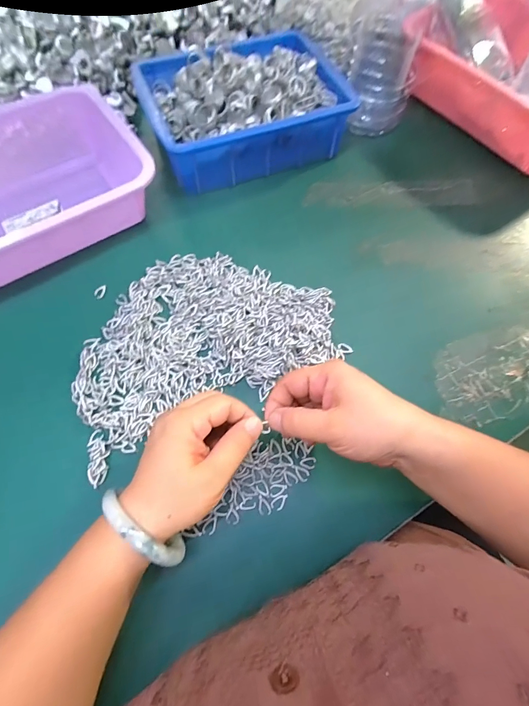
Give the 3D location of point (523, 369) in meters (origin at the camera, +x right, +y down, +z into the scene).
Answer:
(0.268, 0.017, 0.352)

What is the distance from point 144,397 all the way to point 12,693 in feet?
0.657

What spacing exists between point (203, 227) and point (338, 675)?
1.411 feet

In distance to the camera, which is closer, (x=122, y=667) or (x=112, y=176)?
(x=122, y=667)

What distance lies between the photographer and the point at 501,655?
15.0 centimetres

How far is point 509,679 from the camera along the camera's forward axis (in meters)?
0.142

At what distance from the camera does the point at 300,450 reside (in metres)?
0.313

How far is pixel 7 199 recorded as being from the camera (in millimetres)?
427

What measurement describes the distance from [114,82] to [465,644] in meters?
0.665

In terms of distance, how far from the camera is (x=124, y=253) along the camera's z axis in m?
0.420

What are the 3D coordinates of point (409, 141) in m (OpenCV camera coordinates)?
(0.210, -0.306, 0.496)

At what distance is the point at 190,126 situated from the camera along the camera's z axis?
0.416 metres

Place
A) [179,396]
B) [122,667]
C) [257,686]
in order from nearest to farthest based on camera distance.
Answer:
[257,686] → [122,667] → [179,396]

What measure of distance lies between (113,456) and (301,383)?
0.606 feet

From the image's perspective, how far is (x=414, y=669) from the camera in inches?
6.07

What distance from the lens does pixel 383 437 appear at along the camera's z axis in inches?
8.99

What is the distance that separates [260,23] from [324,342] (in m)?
0.521

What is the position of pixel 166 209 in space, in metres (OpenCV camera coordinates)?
(-0.125, -0.183, 0.436)

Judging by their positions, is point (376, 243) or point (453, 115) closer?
point (376, 243)

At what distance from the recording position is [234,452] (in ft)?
0.769

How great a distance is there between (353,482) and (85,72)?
616 mm

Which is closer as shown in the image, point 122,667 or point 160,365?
point 122,667

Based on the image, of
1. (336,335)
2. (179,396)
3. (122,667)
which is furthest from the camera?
(336,335)
